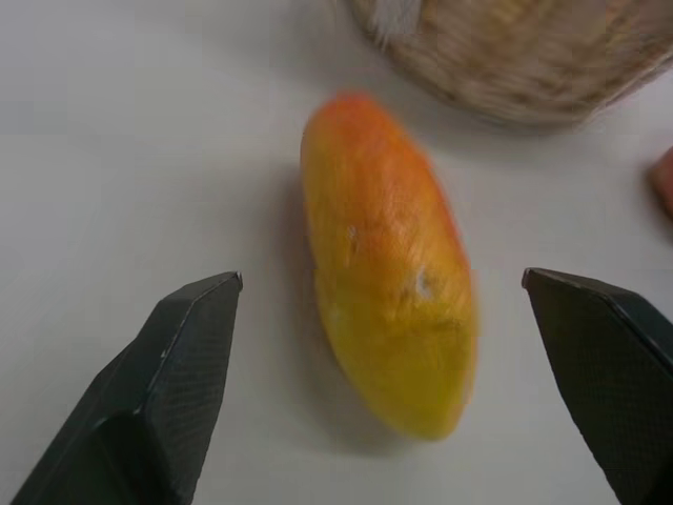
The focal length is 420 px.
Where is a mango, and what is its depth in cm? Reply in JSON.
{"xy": [393, 283], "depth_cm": 11.3}
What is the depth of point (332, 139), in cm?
13.6
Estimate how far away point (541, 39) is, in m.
0.176
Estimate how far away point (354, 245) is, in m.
0.121
